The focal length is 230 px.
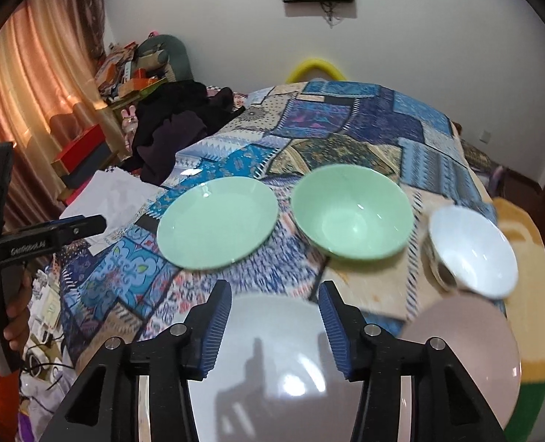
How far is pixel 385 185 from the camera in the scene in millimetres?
264

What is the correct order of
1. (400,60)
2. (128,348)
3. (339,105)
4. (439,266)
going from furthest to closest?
1. (400,60)
2. (339,105)
3. (439,266)
4. (128,348)

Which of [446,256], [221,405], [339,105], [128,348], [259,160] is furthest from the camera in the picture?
[339,105]

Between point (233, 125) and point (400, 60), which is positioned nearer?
point (233, 125)

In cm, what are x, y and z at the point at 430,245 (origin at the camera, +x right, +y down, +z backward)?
(17.7, 2.6, -21.1)

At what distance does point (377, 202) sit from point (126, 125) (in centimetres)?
102.0

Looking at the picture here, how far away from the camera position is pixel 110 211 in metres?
0.59

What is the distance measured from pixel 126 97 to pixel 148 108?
85.8cm

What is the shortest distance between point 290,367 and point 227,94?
853 millimetres

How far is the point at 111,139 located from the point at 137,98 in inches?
15.07

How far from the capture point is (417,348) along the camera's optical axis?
6.2cm

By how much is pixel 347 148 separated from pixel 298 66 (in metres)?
1.15

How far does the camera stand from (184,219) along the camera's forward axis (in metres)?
0.34

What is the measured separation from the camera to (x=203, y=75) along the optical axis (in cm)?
138.3

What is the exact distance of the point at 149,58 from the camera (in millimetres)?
1125

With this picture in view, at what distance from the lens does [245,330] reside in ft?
0.60

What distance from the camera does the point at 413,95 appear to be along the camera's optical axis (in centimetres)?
106.7

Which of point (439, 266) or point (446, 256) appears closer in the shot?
point (439, 266)

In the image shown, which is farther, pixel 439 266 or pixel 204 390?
pixel 439 266

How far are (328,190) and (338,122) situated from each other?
0.35 metres

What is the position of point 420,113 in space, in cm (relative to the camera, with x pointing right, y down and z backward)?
(42.4, -31.7, -49.9)

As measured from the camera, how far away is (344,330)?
0.08 meters

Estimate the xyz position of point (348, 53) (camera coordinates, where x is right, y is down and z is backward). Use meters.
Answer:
(0.445, -1.002, -1.026)
